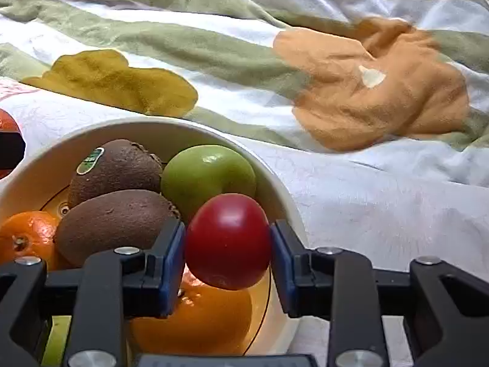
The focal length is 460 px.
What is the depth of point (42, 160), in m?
0.281
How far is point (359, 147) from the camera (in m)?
0.538
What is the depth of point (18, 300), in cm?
7.3
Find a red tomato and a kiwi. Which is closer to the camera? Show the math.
Red tomato: at (229, 236), depth ≈ 12.9 cm
Kiwi: at (120, 164), depth ≈ 25.6 cm
Depths: 12.9 < 25.6
Answer: red tomato
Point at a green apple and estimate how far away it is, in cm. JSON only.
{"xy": [202, 173], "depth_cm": 24.1}
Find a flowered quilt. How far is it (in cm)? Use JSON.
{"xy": [394, 30], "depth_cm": 64.4}
